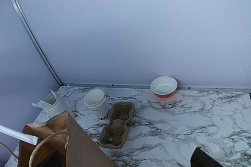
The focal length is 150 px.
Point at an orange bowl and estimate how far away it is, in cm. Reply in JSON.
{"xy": [164, 87], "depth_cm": 65.3}
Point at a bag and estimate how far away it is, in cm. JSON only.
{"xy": [77, 156], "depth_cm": 23.0}
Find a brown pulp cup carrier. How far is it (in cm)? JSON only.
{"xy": [117, 123], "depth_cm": 55.0}
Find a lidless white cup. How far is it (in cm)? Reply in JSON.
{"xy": [96, 104], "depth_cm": 55.1}
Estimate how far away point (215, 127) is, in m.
0.46
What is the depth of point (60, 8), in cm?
60.7
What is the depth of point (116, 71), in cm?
76.0
